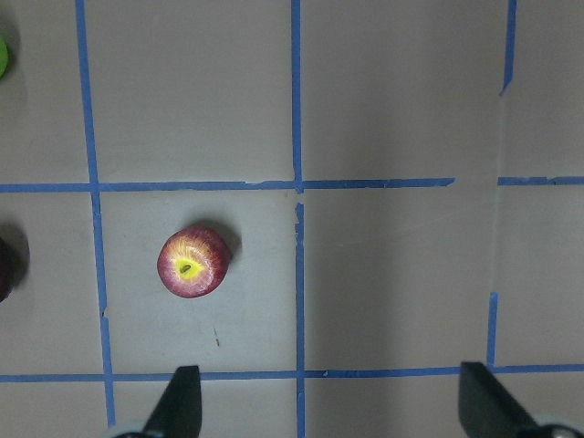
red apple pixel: [192, 263]
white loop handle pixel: can't see any white loop handle
